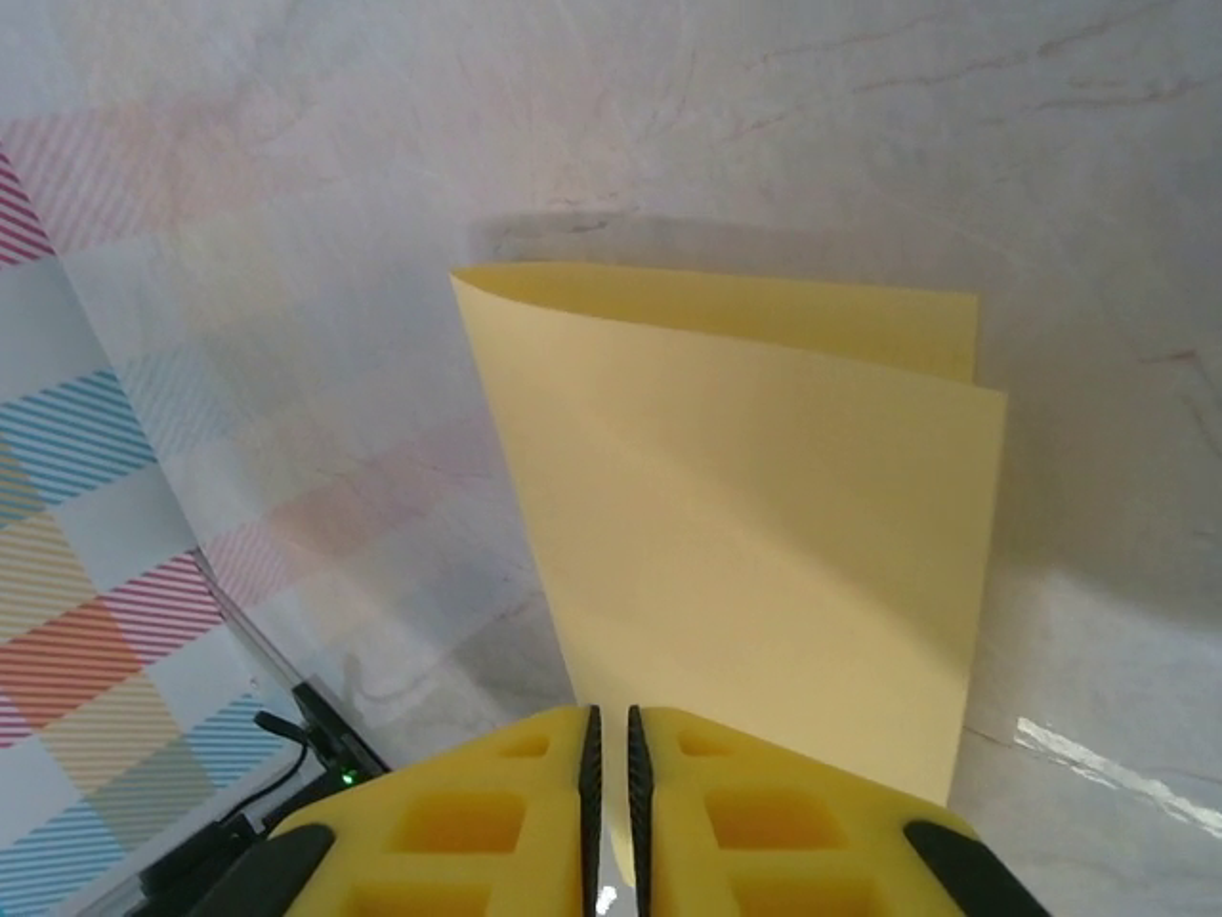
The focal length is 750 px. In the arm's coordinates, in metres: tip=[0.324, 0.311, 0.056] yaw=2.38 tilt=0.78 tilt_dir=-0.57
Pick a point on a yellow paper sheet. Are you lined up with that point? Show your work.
Yellow paper sheet: pixel (757, 514)
Where the gripper would land if lowered straight down: (799, 574)
Gap right in the image ≈ -0.009 m
Gap up in the image ≈ 0.008 m
Image right, in the arm's axes = (cos(yaw), sin(yaw)) = (cos(2.38), sin(2.38)) = (-0.724, 0.690)
Image up, in the arm's axes = (-sin(yaw), cos(yaw)) = (-0.690, -0.724)
Move = gap right · image right + gap up · image up = -0.009 · (-0.724, 0.690) + 0.008 · (-0.690, -0.724) = (0.001, -0.012) m
Target = tip + move = (0.324, 0.311) + (0.001, -0.012) = (0.325, 0.299) m
Length of the move = √(0.001² + (-0.012)²) = 0.012 m
Lined up (within 0.02 m)? 0.012 < 0.02, so yes
